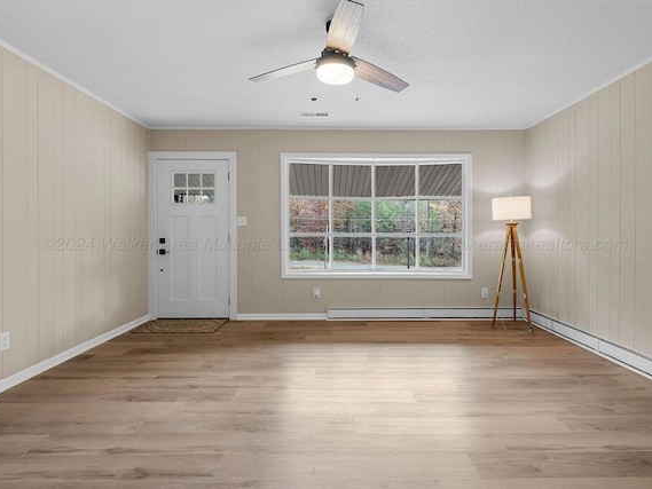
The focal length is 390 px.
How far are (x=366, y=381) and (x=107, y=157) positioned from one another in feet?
11.5

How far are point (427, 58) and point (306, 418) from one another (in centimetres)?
276

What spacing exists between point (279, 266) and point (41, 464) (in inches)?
132

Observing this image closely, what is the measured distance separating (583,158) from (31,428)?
4908mm

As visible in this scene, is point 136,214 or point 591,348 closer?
point 591,348

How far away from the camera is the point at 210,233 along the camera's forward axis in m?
5.08

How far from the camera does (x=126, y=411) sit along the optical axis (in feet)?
8.10

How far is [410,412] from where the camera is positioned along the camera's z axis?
2.41m

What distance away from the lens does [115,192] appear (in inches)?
171

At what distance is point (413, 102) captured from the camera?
4050mm

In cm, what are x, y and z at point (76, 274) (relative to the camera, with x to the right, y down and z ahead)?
(-231, 28, 367)

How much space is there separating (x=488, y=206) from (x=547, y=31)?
2.68 metres

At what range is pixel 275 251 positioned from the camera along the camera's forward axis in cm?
508

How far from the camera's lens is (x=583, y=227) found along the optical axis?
3.89 metres

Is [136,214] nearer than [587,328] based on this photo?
No

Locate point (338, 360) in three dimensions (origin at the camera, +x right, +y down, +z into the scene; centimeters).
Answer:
(11, 102, 344)

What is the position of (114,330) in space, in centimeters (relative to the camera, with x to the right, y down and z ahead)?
(-230, 94, 430)

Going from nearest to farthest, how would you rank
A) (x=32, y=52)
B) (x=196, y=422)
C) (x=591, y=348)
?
(x=196, y=422), (x=32, y=52), (x=591, y=348)

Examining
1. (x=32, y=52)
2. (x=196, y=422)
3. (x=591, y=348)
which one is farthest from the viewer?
(x=591, y=348)

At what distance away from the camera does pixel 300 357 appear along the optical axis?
352 centimetres

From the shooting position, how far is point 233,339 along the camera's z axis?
4153 mm

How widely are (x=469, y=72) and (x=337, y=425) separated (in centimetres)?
295
